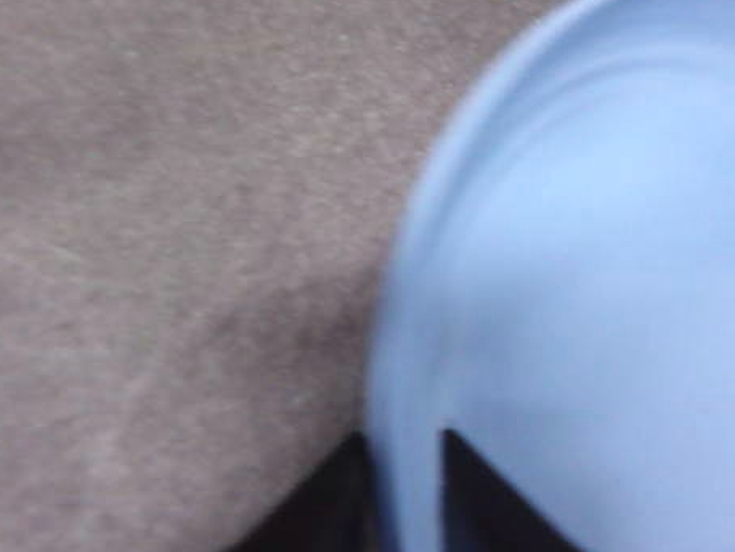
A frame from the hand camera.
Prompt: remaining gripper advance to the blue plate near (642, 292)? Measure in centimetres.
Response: Approx. 4.4 centimetres.

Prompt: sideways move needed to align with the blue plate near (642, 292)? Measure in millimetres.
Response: 52 millimetres to the right, roughly.

